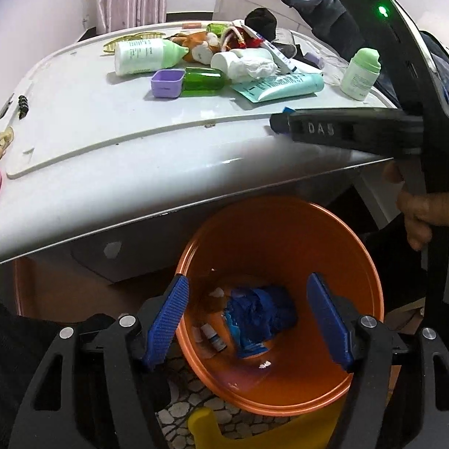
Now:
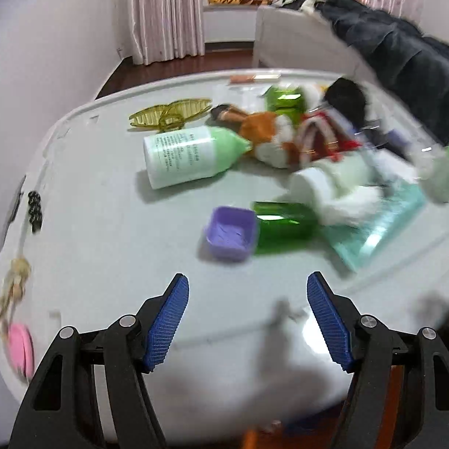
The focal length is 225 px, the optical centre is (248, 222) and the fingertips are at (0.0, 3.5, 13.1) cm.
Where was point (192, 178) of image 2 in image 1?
[146, 68]
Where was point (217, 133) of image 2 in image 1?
[167, 42]
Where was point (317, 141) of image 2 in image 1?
[232, 40]
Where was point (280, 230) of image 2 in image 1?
[200, 79]
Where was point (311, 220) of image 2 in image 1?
[225, 79]
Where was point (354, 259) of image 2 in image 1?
[255, 97]
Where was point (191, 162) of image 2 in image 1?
[147, 54]
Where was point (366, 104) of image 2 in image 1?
[273, 23]
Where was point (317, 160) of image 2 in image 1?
[230, 50]
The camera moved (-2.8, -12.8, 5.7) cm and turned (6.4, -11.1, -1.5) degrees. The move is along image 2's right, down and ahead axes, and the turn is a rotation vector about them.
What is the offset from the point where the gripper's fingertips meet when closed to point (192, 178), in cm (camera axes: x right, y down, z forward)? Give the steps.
Same point in image 1: (146, 68)
Lens distortion: too large to triangulate
Depth ≈ 18.2 cm
Right of the camera ≈ -4.7 cm
Down from the camera ≈ -3.7 cm
From the fingertips = (right, down, depth) − fingertips = (-4.7, -3.7, 18.2) − (0.0, 3.5, 13.1) = (-4.7, -7.2, 5.1) cm
Between the fingers? no
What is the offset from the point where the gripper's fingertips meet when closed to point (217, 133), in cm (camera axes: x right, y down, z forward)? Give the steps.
Same point in image 1: (167, 42)
Lens distortion: too large to triangulate
Depth ≈ 18.0 cm
Right of the camera ≈ -2.6 cm
Down from the camera ≈ -7.6 cm
From the fingertips = (right, down, depth) − fingertips = (-2.6, -7.6, 18.0) − (0.0, 3.5, 13.1) = (-2.6, -11.1, 4.9) cm
Between the fingers? no
